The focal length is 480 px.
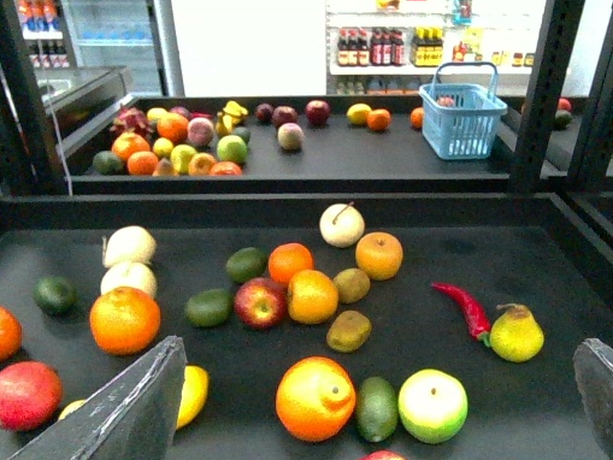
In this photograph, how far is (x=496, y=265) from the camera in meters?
0.887

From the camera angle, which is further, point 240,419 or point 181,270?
point 181,270

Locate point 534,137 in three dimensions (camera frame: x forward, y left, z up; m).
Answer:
(0.992, -0.482, 0.195)

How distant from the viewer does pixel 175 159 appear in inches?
51.62

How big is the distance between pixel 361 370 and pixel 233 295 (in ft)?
0.832

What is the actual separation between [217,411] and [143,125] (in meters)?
1.100

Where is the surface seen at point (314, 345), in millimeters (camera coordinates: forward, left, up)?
(714, -13, -173)

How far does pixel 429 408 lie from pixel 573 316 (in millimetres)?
373

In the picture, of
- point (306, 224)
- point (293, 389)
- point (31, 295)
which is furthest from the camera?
point (306, 224)

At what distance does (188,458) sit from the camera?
22.22 inches

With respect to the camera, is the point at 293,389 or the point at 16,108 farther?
the point at 16,108

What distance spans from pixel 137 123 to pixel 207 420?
1.106m

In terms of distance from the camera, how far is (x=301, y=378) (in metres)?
0.563

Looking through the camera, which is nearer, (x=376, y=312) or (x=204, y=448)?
(x=204, y=448)

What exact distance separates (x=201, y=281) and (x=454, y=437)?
1.661 ft

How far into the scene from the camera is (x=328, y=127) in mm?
1693

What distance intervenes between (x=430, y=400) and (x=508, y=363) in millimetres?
190

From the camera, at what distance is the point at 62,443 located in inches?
2.79

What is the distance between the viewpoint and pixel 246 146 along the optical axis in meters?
1.415

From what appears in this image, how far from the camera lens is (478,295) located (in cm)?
80.9

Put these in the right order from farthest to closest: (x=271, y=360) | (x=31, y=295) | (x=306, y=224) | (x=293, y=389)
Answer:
(x=306, y=224), (x=31, y=295), (x=271, y=360), (x=293, y=389)

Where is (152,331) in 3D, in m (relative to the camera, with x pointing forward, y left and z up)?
(0.713, 0.226, -0.150)

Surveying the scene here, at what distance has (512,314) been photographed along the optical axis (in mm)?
674
